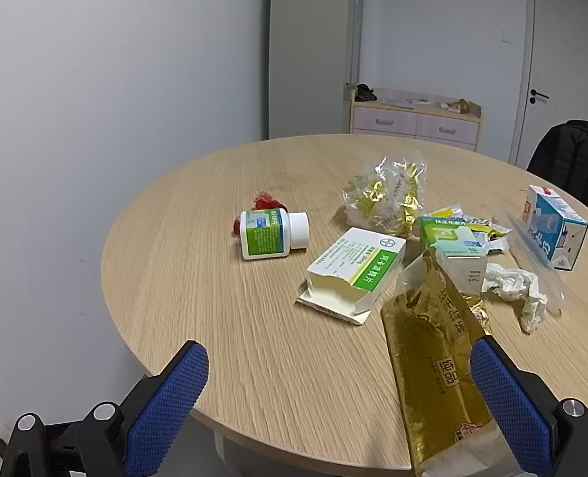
<question>Depth of point (320, 365) from the viewer?
A) 20.2 cm
B) 42.7 cm
C) 90.6 cm
D) 9.5 cm</question>
<answer>A) 20.2 cm</answer>
<question>Depth of point (186, 40) from the viewer?
A) 54.4 cm
B) 247.1 cm
C) 149.2 cm
D) 90.1 cm</question>
<answer>D) 90.1 cm</answer>
<question>Depth of point (348, 369) from the viewer?
A) 19.7 cm
B) 35.8 cm</question>
<answer>A) 19.7 cm</answer>
<question>Depth of point (500, 59) from the viewer?
A) 246.4 cm
B) 169.2 cm</question>
<answer>B) 169.2 cm</answer>
<question>Depth of point (350, 399) from the viewer?
A) 37.2 cm
B) 78.1 cm
C) 17.7 cm
D) 8.4 cm</question>
<answer>C) 17.7 cm</answer>
<question>Depth of point (517, 38) from the viewer?
A) 16.4 cm
B) 73.8 cm
C) 34.8 cm
D) 156.7 cm</question>
<answer>D) 156.7 cm</answer>
<question>Tell me the distance from the viewpoint to point (148, 372).
A) 32.4 cm
B) 20.1 cm
C) 12.5 cm
D) 52.3 cm</question>
<answer>B) 20.1 cm</answer>
